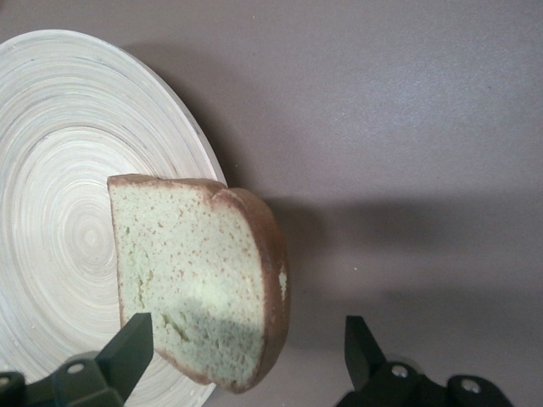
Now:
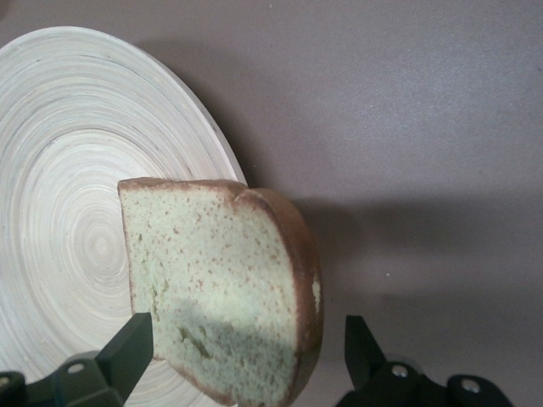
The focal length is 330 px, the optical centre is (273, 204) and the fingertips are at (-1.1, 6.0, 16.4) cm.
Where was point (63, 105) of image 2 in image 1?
[56, 103]
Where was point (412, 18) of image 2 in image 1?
[381, 35]
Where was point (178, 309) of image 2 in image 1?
[161, 297]
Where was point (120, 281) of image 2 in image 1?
[109, 270]
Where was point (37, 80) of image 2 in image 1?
[31, 78]
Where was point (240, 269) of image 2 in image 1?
[216, 260]
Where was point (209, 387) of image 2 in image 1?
[188, 368]
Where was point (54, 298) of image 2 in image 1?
[45, 286]
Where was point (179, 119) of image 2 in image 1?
[165, 121]
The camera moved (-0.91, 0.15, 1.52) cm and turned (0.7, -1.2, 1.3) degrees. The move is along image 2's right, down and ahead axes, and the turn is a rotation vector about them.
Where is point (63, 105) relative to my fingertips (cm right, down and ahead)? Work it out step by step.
Match in image 1: (56, 103)
Lens distortion: small
With the camera's turn undone = (56, 103) rotated by (-0.7, 1.2, -1.3) degrees = (64, 113)
Shift in y = 113 - 105 = 8 px, too small to triangulate
Estimated depth: about 22.5 cm
Right of the camera: about -14.6 cm
Down from the camera: about -6.9 cm
Offset = (right, down, depth) - fingertips = (-14.6, -6.9, 22.5) - (-1.1, 6.0, 16.4) = (-13.5, -12.9, 6.1) cm
Between the fingers? no
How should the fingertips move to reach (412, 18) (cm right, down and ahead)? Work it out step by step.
Match in image 1: (381, 35)
Lens distortion: small
With the camera's turn undone = (381, 35) rotated by (-0.7, 1.2, -1.3) degrees = (384, 36)
Shift in x = 384 - 412 = -28 px
Pixels from centre = 384 - 273 = 111 px
Depth = (focal length * move right - pixels from centre * move ahead) / shift = (330 * (-0.91) - 111 * 1.52) / (-28) = (-300.3 - 168.72) / (-28) = -469.02 / (-28) = 16.8 cm
Right of the camera: about 7.2 cm
Down from the camera: about -9.7 cm
Offset = (right, down, depth) - fingertips = (7.2, -9.7, 16.8) - (-1.1, 6.0, 16.4) = (8.3, -15.7, 0.4) cm
Between the fingers? no
